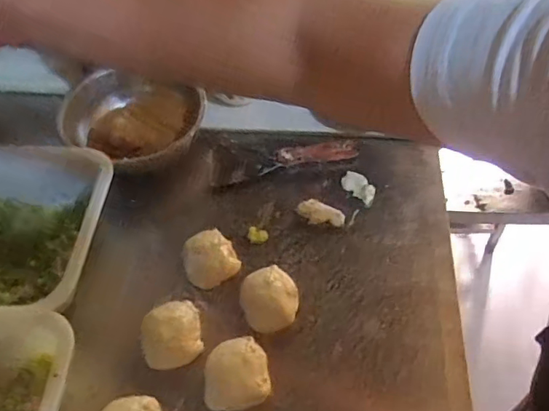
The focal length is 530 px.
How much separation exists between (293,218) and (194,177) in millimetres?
178

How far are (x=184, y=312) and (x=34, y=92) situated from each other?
55.9 cm

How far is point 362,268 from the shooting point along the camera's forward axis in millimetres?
690

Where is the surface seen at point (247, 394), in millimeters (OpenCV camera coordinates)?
(-28, 207, 600)

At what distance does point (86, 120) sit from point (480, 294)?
1.32 meters

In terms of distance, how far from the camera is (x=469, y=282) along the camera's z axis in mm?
1642

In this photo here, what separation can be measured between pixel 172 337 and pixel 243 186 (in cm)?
26.2

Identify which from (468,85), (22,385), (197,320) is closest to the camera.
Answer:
(468,85)

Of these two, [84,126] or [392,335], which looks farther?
[84,126]

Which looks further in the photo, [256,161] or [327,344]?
[256,161]

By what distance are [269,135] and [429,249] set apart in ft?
1.03

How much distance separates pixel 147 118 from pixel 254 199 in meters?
0.21

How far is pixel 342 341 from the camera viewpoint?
0.66 m

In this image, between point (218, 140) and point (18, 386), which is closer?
point (18, 386)

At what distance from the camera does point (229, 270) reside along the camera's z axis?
2.370 feet

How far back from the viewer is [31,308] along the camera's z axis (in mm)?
613

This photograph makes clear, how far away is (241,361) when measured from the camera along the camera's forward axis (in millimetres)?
611

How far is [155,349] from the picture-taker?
2.109 ft

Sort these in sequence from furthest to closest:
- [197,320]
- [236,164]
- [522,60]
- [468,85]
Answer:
[236,164] > [197,320] > [468,85] > [522,60]

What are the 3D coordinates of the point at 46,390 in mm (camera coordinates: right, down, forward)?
(-224, 184, 569)

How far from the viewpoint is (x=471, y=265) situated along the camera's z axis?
5.388ft

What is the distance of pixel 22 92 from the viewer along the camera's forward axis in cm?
98.9

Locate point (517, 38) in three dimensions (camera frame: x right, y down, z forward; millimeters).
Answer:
(117, -81, 240)
